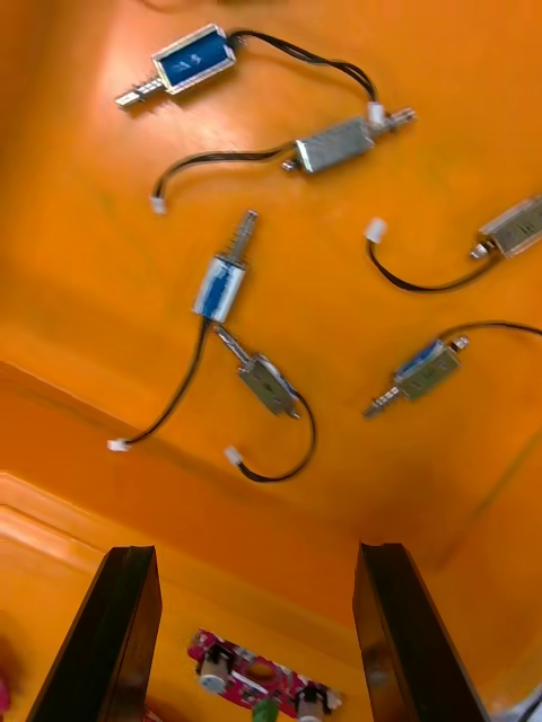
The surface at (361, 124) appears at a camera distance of 18 cm.
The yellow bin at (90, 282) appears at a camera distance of 22 cm.
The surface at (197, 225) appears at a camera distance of 21 cm.
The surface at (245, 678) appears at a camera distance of 27 cm.
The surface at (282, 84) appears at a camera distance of 19 cm.
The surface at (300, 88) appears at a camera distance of 19 cm.
